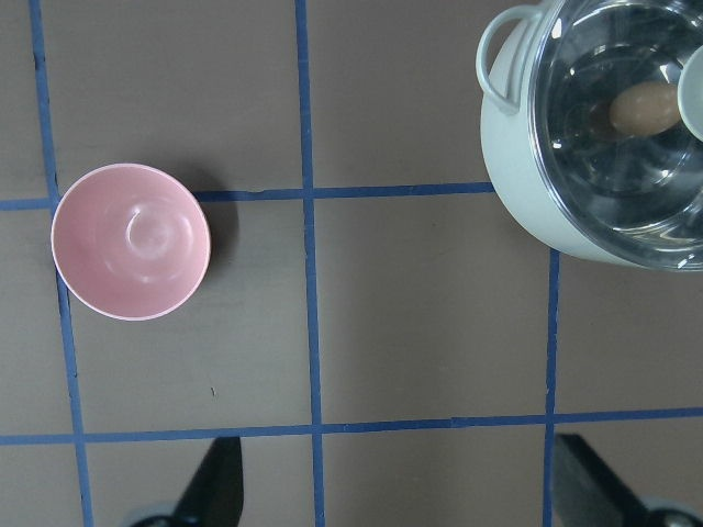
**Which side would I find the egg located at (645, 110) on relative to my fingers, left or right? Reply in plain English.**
I'm going with right.

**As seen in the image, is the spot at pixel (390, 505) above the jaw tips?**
No.

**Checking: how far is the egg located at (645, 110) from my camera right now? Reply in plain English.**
Depth: 409 millimetres.

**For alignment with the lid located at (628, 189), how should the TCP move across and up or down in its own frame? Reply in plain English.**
Go 231 millimetres right and 94 millimetres up.

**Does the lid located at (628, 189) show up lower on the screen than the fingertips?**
No.

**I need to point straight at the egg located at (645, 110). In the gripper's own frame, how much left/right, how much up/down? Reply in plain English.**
You'd move 222 millimetres right and 155 millimetres up.

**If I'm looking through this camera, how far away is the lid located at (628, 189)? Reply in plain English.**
The depth is 450 millimetres.

